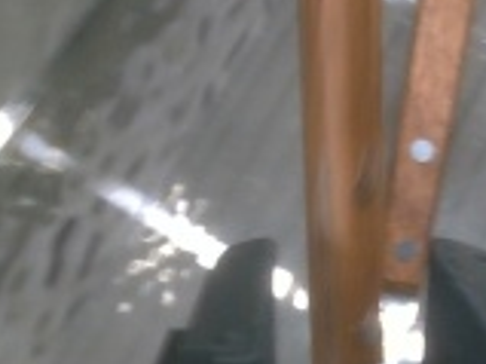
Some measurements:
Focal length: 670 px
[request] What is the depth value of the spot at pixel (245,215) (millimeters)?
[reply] 193 mm.
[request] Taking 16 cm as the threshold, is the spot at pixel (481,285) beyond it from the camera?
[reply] No.
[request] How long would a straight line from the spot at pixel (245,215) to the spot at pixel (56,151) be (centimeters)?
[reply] 6.1 cm.
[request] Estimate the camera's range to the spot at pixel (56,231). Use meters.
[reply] 0.197 m.
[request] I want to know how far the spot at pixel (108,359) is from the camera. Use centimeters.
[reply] 18.1 cm.
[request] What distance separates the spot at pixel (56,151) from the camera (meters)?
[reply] 0.206 m.
